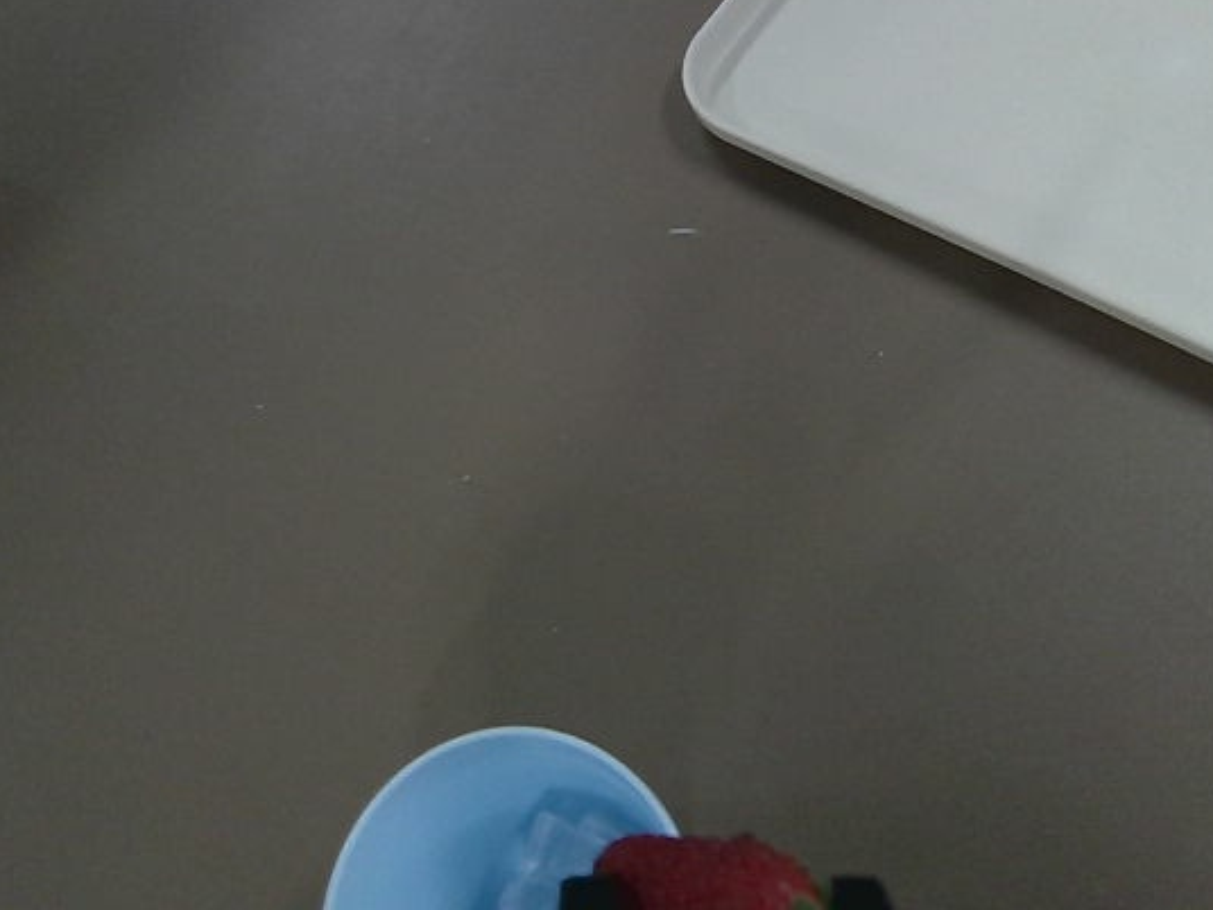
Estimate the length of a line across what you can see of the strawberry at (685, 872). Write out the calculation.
Real size ≈ 3.0 cm
Opposite edges: (596, 872), (806, 872)
Size in pixels = 806 - 596 = 210 px
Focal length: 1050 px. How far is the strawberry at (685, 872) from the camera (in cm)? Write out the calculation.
Distance from the camera = focal length * real size / size in pixels = 1050 * 3.0 / 210 = 15.0 cm
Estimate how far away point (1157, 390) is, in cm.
31.5
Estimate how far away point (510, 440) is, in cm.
33.9
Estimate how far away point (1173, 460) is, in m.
0.30
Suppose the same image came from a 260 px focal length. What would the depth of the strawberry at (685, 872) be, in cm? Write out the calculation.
Distance from the camera = focal length * real size / size in pixels = 260 * 3.0 / 210 = 3.7 cm
